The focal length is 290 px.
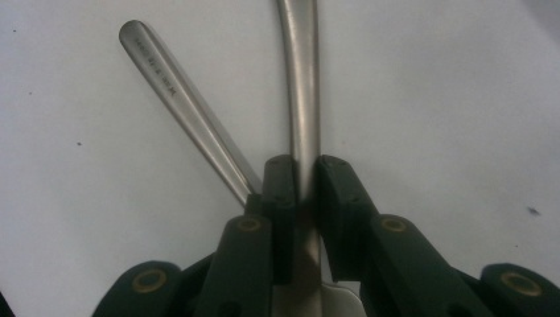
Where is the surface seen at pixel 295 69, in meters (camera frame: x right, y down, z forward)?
(0.005, -0.030, 0.094)

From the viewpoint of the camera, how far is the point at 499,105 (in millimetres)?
106

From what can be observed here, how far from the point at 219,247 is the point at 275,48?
82 mm

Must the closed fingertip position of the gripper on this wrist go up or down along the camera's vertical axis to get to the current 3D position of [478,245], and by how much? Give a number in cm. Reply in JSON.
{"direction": "down", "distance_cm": 2.3}

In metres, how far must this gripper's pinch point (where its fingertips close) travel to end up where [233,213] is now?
0.03

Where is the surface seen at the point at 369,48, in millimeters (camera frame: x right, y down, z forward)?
(35, -43, 110)

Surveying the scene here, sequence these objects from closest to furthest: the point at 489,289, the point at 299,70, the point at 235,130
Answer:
the point at 489,289
the point at 299,70
the point at 235,130

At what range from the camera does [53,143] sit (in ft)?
0.39

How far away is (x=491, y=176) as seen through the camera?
0.347 feet

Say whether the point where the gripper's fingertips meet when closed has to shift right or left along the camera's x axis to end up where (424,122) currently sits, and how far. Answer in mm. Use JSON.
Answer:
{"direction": "right", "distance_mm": 46}

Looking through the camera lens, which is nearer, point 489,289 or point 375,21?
point 489,289

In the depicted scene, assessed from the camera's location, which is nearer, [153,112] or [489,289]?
[489,289]

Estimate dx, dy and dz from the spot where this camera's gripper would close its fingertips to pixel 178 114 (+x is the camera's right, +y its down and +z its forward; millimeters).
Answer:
(-49, -26, 1)

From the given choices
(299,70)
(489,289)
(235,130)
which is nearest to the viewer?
(489,289)

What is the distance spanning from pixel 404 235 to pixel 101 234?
0.12 m

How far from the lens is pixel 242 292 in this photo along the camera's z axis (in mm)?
50

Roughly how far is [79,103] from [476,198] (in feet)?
0.53

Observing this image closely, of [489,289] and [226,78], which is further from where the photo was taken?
[226,78]

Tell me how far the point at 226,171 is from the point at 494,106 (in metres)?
0.10

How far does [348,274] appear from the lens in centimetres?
7.6

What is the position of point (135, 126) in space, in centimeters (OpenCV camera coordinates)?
(-5.9, -1.4, 11.7)

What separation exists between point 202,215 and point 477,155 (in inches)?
4.23

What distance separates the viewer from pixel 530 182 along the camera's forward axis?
104mm

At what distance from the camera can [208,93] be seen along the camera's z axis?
11.5 cm

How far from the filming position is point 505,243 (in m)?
0.10

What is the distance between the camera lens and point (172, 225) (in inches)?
4.52

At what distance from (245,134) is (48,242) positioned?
9.4 centimetres
